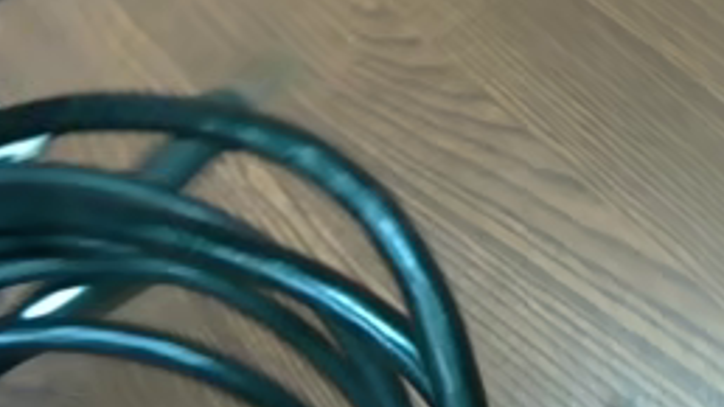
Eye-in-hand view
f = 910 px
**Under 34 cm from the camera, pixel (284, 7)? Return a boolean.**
false

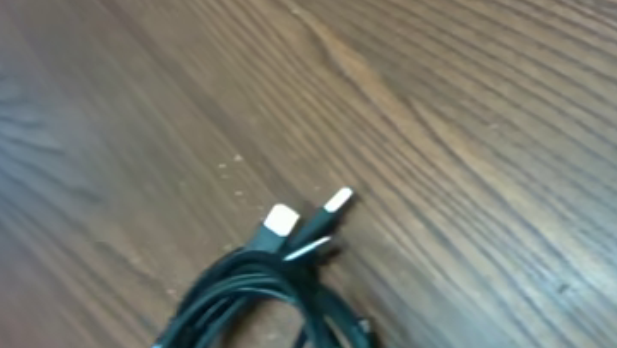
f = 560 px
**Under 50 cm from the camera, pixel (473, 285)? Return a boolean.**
true

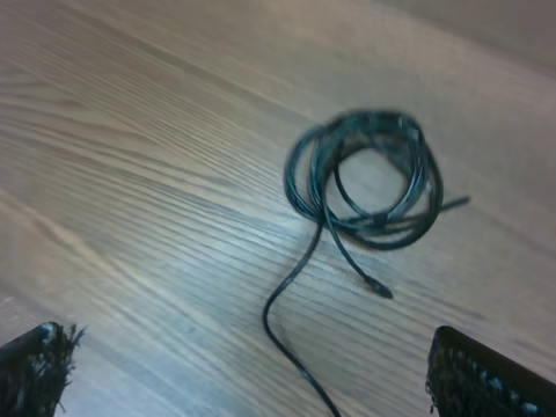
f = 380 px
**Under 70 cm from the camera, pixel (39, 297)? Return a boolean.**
true

